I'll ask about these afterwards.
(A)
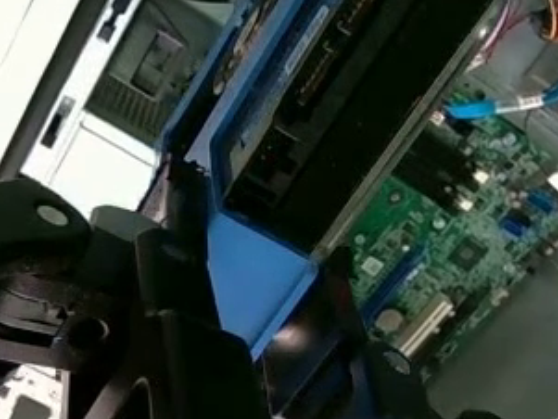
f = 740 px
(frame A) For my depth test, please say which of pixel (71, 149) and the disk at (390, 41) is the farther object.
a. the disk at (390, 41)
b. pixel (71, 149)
b
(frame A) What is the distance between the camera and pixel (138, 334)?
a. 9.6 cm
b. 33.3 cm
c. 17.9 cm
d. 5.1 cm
a
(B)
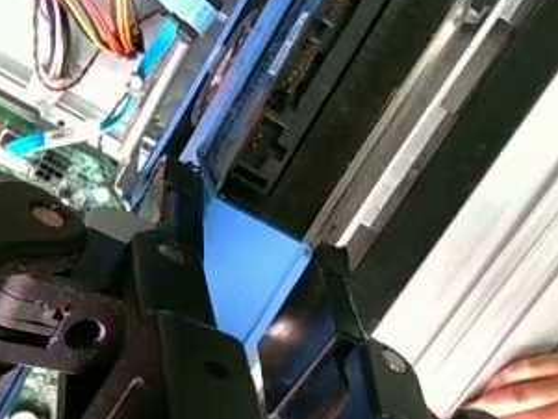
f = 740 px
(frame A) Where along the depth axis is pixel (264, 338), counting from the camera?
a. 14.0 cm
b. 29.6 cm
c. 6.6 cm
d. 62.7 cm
a
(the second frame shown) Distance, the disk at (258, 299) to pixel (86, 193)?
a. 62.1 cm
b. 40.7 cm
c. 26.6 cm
c
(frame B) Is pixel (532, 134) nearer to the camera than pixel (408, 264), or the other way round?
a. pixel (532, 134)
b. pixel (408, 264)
b
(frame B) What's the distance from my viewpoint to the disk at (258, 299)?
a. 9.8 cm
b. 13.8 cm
b
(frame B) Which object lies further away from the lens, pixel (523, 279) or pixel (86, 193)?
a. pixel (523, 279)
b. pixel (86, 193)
a
